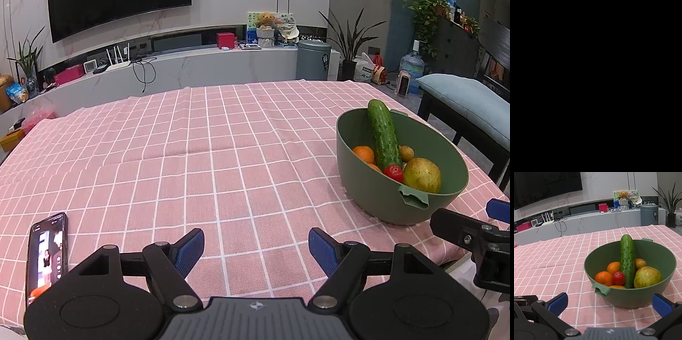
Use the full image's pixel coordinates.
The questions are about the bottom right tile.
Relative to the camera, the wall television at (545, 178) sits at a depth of 63.2 inches.
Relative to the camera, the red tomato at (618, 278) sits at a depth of 10.0 inches.
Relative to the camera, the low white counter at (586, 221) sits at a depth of 70.6 inches.
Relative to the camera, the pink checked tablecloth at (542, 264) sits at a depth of 19.0 inches.
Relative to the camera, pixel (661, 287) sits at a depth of 7.6 inches.
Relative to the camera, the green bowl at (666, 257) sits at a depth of 10.6 inches.
